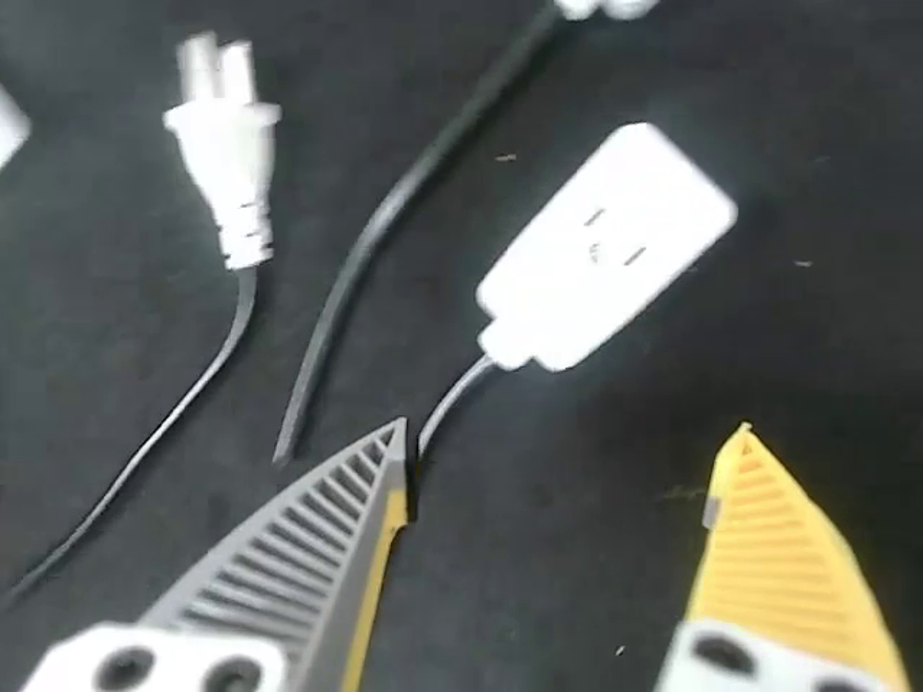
Looking at the picture, what's the actual width of the outlet socket at 606,244?
(A) 3.1 cm
(B) 6.0 cm
(C) 1.6 cm
(D) 11.5 cm
A
Estimate how far from the lens the outlet socket at 606,244 is.
(A) 14.2 cm
(B) 21.7 cm
A
The outlet socket at 606,244 — how long is it?
(A) 39.7 cm
(B) 6.4 cm
(C) 11.7 cm
(D) 21.6 cm
B
Find the distance between the loose two-prong plug at 224,129 and the camera.
(A) 15.9 cm
(B) 31.1 cm
(C) 60.9 cm
A
